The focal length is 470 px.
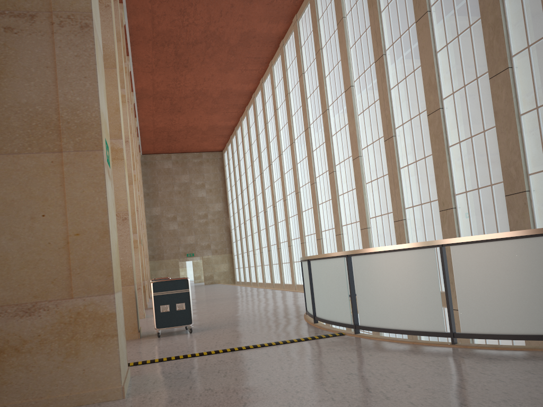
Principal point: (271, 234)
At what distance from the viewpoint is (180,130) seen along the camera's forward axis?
51.3 metres

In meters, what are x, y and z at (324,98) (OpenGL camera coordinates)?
(2.99, 7.60, -26.32)

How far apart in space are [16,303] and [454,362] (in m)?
6.11

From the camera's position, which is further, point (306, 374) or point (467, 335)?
point (467, 335)

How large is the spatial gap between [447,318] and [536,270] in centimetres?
1078

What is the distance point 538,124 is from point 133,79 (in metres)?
31.6

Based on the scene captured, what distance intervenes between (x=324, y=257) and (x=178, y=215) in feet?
168

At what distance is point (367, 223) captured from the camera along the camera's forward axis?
2250cm

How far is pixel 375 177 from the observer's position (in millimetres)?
21605

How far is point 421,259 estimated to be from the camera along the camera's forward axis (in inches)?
323

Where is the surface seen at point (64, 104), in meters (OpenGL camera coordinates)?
(-2.95, 1.85, -6.69)

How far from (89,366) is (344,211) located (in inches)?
789

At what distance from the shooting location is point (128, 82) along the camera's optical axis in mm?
26492

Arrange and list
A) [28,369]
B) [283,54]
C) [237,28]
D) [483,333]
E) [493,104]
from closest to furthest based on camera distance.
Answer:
[28,369] → [483,333] → [493,104] → [237,28] → [283,54]

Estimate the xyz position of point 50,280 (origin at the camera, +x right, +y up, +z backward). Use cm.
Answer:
(-305, -64, -646)

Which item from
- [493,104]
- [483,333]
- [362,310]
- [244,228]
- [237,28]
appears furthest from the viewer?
[244,228]

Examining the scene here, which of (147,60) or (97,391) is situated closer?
(97,391)

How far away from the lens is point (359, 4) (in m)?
21.7

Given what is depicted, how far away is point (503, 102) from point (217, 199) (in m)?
50.2

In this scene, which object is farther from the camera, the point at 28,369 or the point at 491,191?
the point at 491,191

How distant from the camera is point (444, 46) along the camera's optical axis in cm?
1592

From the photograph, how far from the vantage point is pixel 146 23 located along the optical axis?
29.1 m

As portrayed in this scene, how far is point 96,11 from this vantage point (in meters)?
7.71
